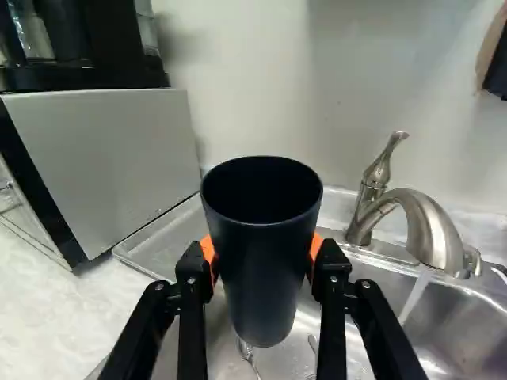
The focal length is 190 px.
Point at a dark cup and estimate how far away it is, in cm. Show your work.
Location: (261, 199)
Opposite edges: (253, 157), (293, 321)
Apparent size = sqrt((293 - 253)^2 + (321 - 157)^2) = 169 px
Actual size: about 14.5 cm
Depth = focal length * actual size / apparent size = 190 * 14.5 / 169 = 16.3 cm
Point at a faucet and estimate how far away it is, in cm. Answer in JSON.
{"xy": [433, 241], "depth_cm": 19.4}
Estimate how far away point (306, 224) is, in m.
0.096
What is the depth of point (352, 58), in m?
0.386
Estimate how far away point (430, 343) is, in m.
0.399
